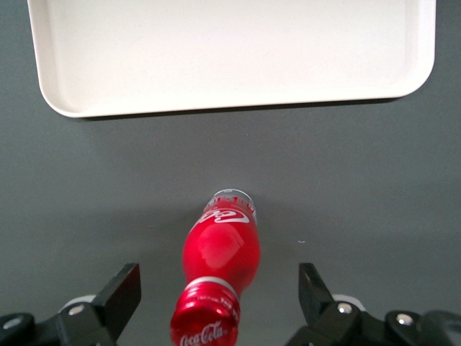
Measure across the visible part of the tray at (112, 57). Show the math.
Actual size ≈ 38.2 cm
Opposite edges: (36, 58), (433, 58)
Size in the image = 433 − 36 = 397 px
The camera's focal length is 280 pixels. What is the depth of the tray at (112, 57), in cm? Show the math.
Depth = focal length × actual size / size in the image = 280 × 38.2 / 397 = 26.9 cm
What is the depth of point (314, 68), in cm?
27.0
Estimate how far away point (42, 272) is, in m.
0.309
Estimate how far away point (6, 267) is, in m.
0.310
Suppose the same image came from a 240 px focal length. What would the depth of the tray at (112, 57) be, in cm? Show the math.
Depth = focal length × actual size / size in the image = 240 × 38.2 / 397 = 23.1 cm
